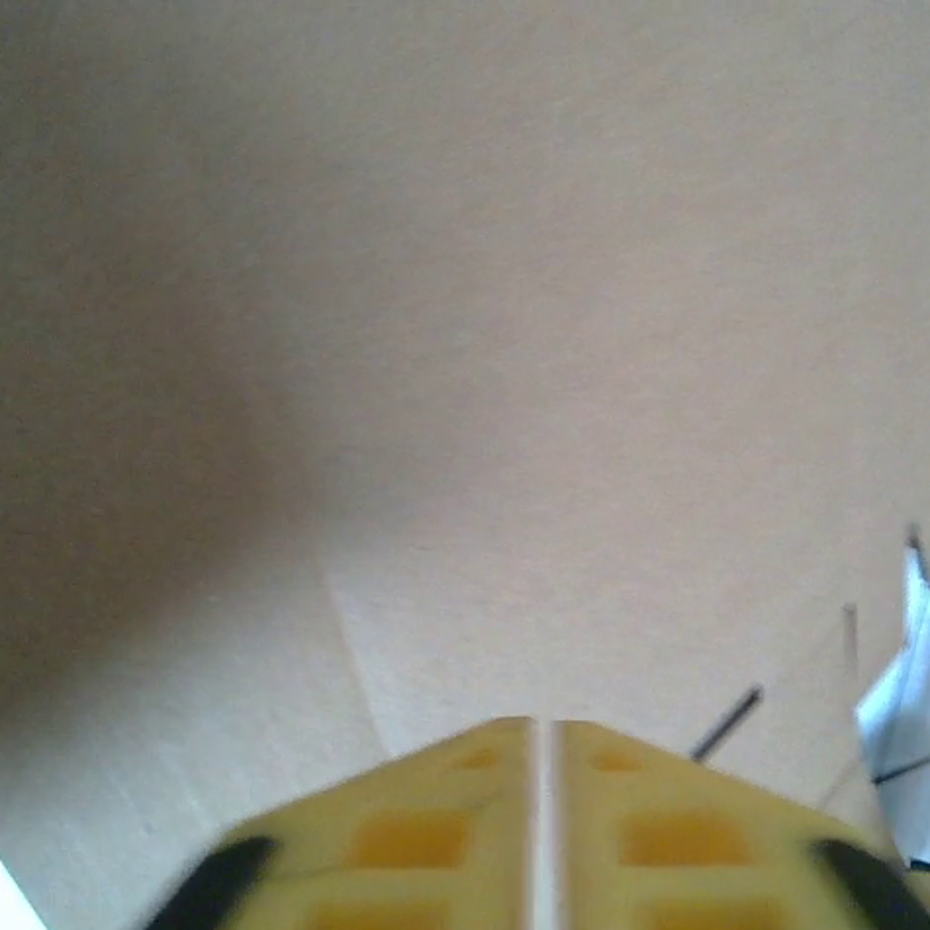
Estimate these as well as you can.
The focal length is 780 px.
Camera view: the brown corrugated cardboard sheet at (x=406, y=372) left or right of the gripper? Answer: Left
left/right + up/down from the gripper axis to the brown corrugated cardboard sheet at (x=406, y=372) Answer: Left: 0.021 m, up: 0.034 m
